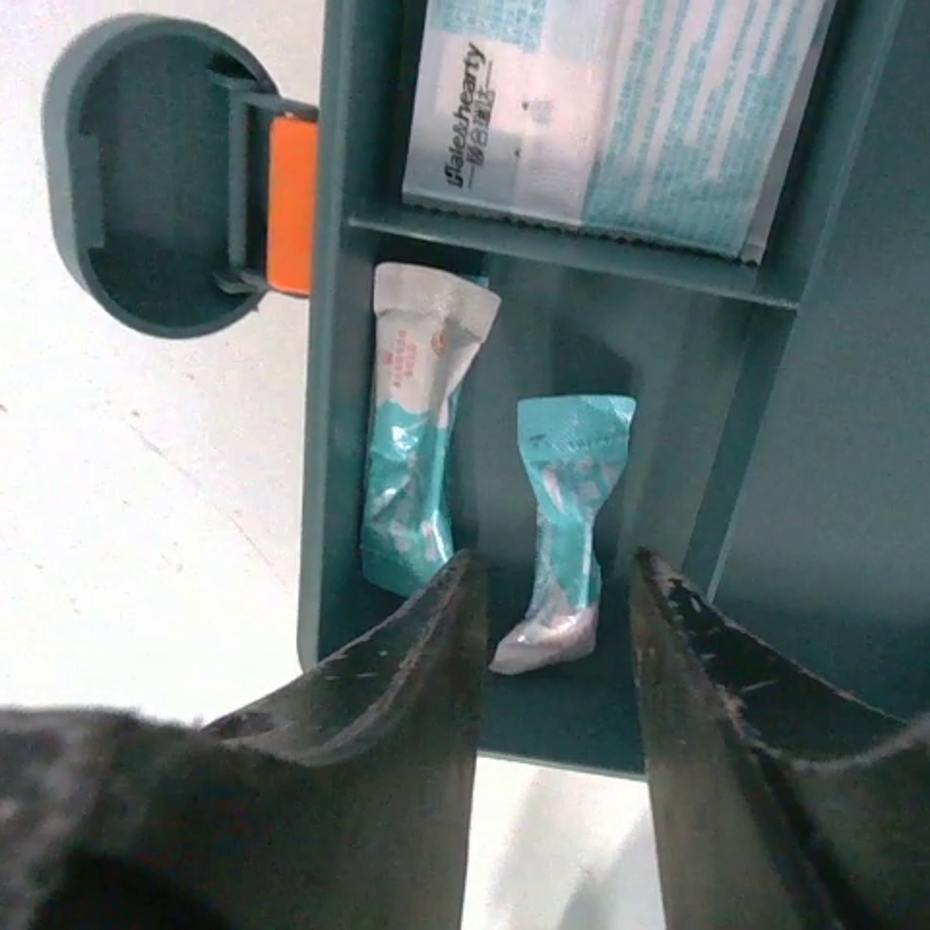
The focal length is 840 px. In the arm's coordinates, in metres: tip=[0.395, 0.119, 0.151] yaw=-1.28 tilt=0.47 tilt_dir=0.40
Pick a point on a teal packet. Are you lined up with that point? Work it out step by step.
Teal packet: pixel (574, 427)
Going straight down, the gripper lands at: (564, 507)
Offset right in the picture ≈ 0.001 m
Offset up in the picture ≈ 0.017 m
Picture right, in the arm's axes = (cos(yaw), sin(yaw)) = (cos(-1.28), sin(-1.28)) = (0.287, -0.958)
Picture up, in the arm's axes = (-sin(yaw), cos(yaw)) = (0.958, 0.287)
Move = offset right × picture right + offset up × picture up = 0.001 × (0.287, -0.958) + 0.017 × (0.958, 0.287) = (0.017, 0.004) m
Goal = tip + move = (0.395, 0.119) + (0.017, 0.004) = (0.412, 0.123) m
Length of the move = √(0.017² + 0.004²) = 0.017 m
Lined up (within 0.02 m)? 0.017 < 0.02, so yes
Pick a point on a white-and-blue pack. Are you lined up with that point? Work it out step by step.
White-and-blue pack: pixel (607, 111)
Going straight down, the gripper lands at: (564, 507)
Offset right in the picture ≈ 0.007 m
Offset up in the picture ≈ 0.074 m
Picture right, in the arm's axes = (cos(yaw), sin(yaw)) = (cos(-1.28), sin(-1.28)) = (0.287, -0.958)
Picture up, in the arm's axes = (-sin(yaw), cos(yaw)) = (0.958, 0.287)
Move = offset right × picture right + offset up × picture up = 0.007 × (0.287, -0.958) + 0.074 × (0.958, 0.287) = (0.073, 0.015) m
Goal = tip + move = (0.395, 0.119) + (0.073, 0.015) = (0.468, 0.134) m
Length of the move = √(0.073² + 0.015²) = 0.075 m
Lined up (within 0.02 m)? 0.075 ≥ 0.02, so no
